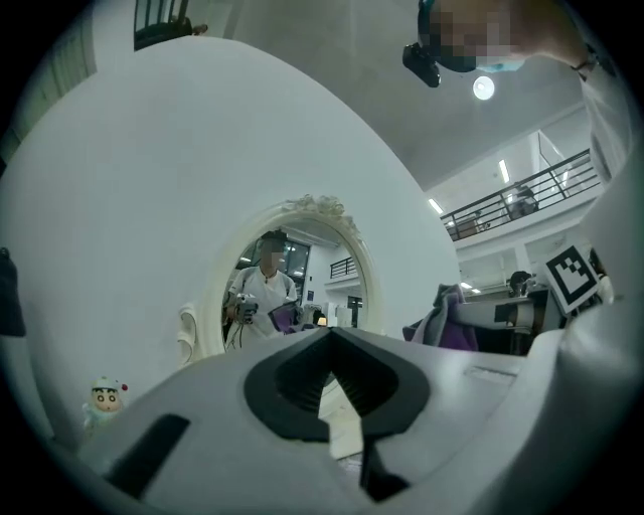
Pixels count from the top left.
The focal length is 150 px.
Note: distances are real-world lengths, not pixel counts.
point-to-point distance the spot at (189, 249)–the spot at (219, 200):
148 mm.
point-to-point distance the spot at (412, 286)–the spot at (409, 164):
4684 mm.
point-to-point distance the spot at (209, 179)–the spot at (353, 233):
485 mm.
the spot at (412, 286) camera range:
698 mm.
